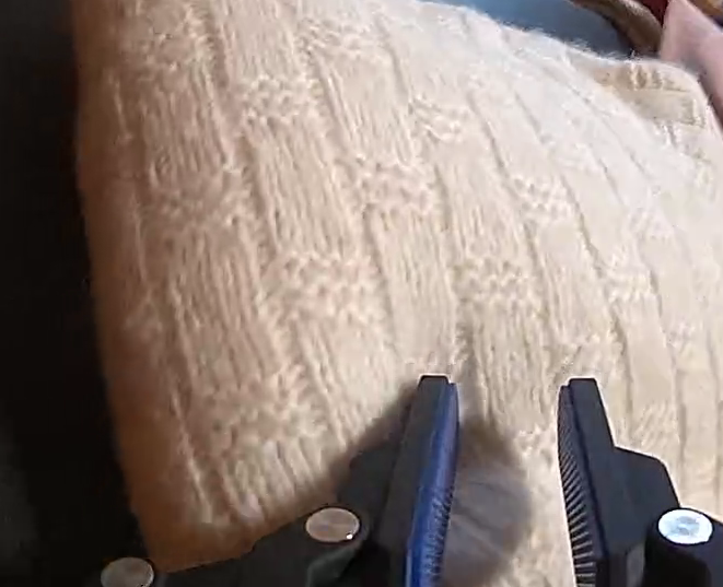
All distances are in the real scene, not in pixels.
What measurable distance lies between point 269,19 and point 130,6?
1.28 inches

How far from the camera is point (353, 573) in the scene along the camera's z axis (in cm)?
7.9

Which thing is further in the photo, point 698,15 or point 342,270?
point 698,15

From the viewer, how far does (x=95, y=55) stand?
136 millimetres

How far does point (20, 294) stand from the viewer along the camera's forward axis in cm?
17.5

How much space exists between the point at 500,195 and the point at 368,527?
3.30 inches

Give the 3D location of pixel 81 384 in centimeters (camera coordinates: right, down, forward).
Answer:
(-7.6, 2.6, 17.1)

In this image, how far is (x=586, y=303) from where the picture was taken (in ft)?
0.48

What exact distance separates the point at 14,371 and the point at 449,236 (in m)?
0.12

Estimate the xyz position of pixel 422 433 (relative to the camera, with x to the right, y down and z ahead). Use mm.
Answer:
(9, 22, 102)

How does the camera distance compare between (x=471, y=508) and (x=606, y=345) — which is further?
(x=606, y=345)

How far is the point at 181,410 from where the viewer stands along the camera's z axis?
109mm

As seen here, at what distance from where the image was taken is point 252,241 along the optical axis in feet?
0.38

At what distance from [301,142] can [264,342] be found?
40mm

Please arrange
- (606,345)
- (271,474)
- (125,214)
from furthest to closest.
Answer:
(606,345), (125,214), (271,474)

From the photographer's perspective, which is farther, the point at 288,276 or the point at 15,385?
the point at 15,385

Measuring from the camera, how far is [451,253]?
0.13 meters

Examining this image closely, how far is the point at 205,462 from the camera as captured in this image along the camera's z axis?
0.10 m

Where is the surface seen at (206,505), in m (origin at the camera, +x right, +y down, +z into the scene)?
(-0.026, 0.034, 0.102)

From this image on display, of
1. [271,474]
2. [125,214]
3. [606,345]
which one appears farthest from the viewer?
[606,345]

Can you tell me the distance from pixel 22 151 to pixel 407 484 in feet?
0.57

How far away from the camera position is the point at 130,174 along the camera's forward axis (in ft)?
0.40
